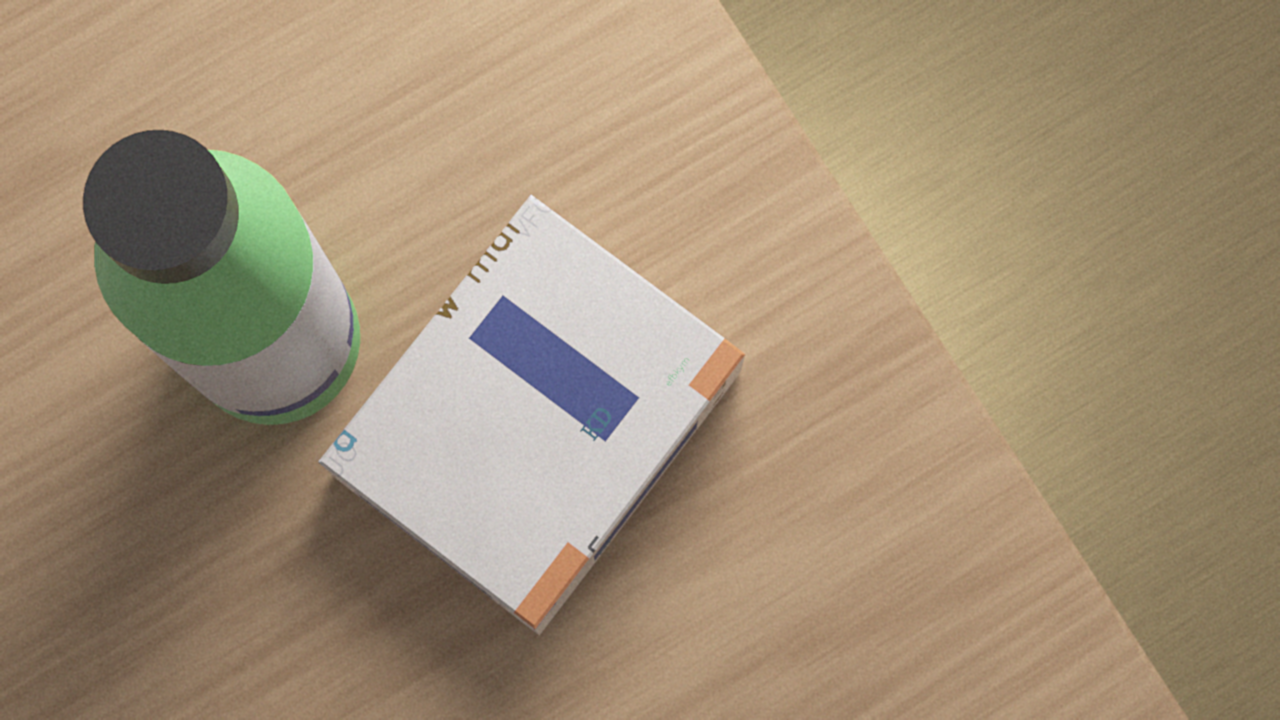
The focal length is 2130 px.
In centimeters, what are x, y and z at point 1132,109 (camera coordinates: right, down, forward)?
(32.8, -16.7, 141.9)

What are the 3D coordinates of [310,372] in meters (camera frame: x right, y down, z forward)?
(-0.084, 0.003, 0.541)

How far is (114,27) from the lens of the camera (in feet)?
1.97

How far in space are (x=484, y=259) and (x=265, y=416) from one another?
0.07 meters

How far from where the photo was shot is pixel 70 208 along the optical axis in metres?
0.59

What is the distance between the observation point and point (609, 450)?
552 mm

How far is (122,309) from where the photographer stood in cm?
47.5

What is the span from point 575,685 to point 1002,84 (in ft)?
3.06

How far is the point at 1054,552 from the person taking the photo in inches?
22.63

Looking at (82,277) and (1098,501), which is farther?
(1098,501)

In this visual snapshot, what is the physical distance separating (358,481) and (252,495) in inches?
1.66

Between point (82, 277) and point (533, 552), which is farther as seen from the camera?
point (82, 277)

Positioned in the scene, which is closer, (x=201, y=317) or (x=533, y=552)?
(x=201, y=317)

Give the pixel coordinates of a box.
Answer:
(534, 413)

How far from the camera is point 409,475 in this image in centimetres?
55.1

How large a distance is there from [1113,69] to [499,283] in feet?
3.11

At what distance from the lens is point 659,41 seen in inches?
23.67

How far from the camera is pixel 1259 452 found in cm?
137.6
